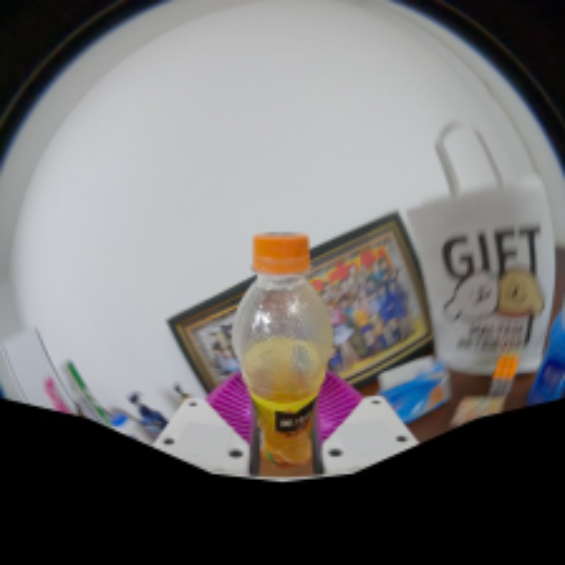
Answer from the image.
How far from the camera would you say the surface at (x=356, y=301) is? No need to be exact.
~19 inches
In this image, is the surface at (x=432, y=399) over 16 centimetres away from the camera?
Yes
